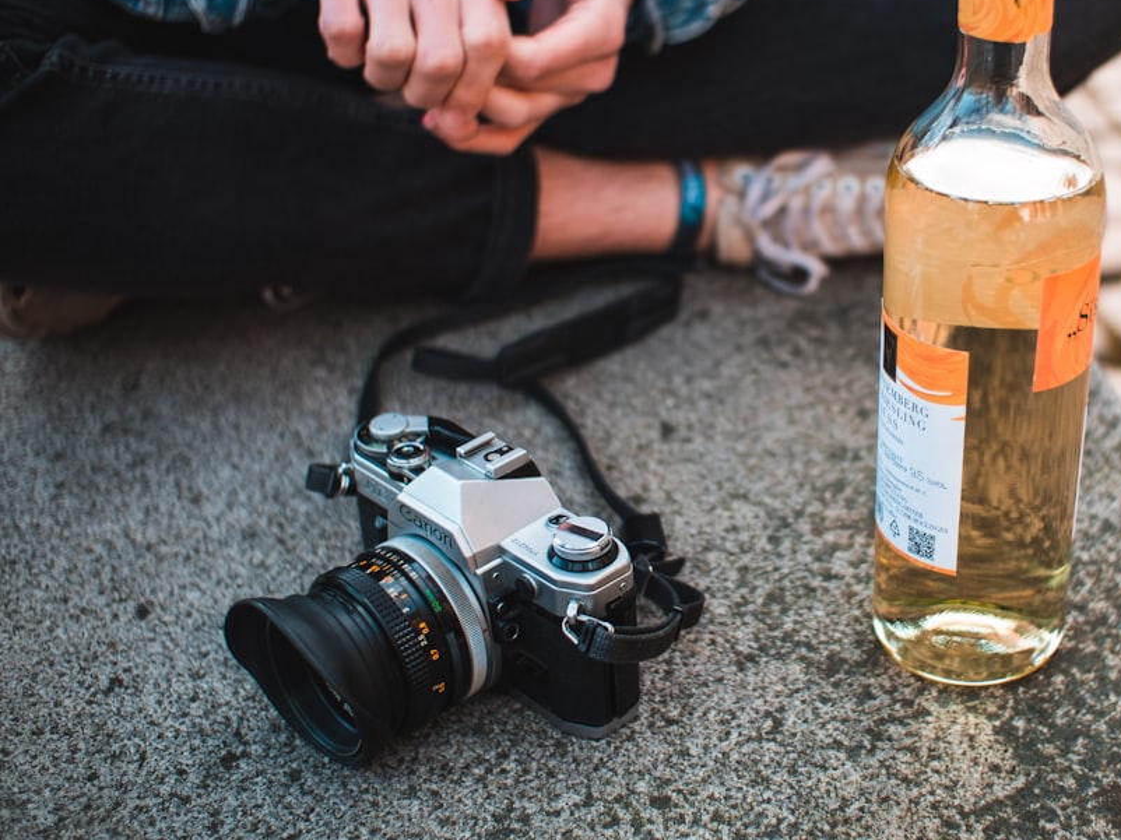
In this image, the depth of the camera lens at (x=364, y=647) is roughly 73.4 cm.
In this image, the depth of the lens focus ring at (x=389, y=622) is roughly 74.1 cm.
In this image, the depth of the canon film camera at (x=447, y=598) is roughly 75.4 cm.
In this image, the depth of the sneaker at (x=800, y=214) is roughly 106.9 cm.
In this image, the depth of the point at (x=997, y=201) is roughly 74.5 cm.
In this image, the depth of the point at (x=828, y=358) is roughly 101.6 cm.
